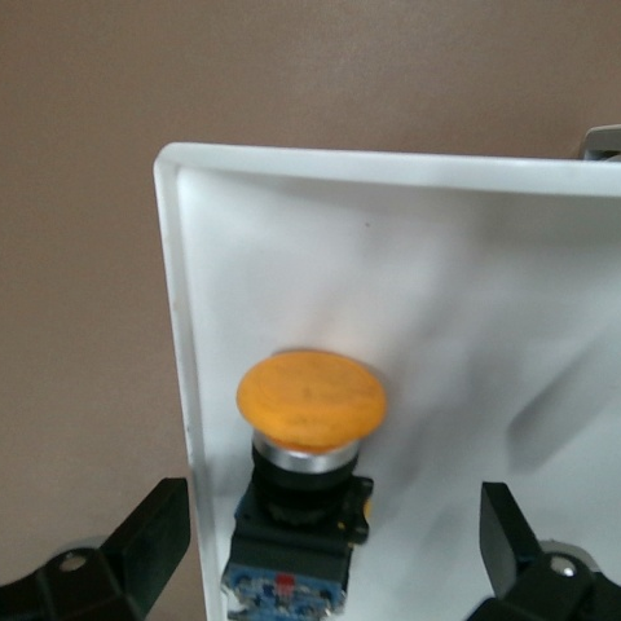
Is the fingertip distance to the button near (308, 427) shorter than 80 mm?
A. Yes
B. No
A. Yes
